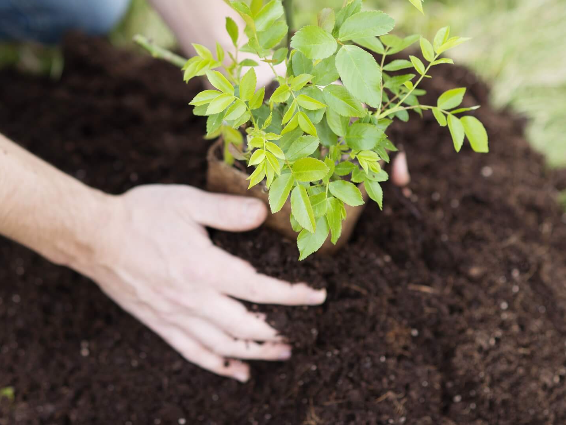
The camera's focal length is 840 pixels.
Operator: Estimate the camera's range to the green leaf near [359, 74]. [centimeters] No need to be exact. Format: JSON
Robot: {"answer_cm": 45}
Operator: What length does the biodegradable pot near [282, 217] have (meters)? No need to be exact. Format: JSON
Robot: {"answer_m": 0.11}
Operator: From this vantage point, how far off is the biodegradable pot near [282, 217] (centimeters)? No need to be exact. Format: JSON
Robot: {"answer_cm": 60}
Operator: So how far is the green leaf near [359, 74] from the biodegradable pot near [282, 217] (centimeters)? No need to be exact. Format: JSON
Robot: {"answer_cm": 17}
